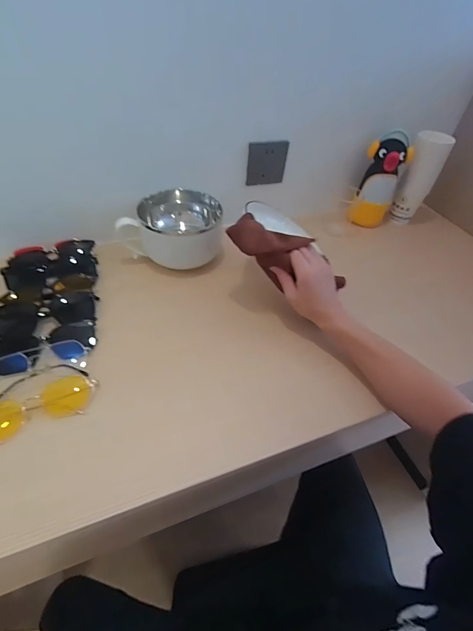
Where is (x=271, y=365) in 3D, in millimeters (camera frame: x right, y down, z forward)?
(59, 84, 537)

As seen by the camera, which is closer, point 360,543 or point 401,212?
point 360,543

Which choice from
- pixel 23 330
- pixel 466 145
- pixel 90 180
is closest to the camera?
pixel 23 330

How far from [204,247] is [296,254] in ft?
0.58

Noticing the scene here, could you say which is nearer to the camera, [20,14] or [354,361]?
[354,361]

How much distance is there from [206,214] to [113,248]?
0.644ft

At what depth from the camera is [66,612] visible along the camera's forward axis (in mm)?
555

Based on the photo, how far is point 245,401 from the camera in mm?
541

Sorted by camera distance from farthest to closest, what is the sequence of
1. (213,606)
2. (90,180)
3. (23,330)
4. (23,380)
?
(90,180), (213,606), (23,330), (23,380)

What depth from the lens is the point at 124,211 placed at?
0.69 m

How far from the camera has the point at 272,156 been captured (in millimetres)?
624

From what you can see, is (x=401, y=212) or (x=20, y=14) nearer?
(x=20, y=14)

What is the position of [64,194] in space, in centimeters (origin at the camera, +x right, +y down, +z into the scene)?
(-34.6, -24.3, 63.9)

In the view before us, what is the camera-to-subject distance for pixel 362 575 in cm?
55.6

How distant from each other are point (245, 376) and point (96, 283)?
30.9 centimetres

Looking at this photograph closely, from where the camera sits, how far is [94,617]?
564mm

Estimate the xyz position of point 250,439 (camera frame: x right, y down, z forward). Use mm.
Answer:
(23, 205, 526)

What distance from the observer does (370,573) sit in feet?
1.82

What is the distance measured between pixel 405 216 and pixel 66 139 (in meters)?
0.75

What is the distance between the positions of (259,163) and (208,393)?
0.45 metres

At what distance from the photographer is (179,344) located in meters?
0.56

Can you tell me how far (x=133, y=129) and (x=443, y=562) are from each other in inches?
33.70

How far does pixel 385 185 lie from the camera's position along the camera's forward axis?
0.67 meters
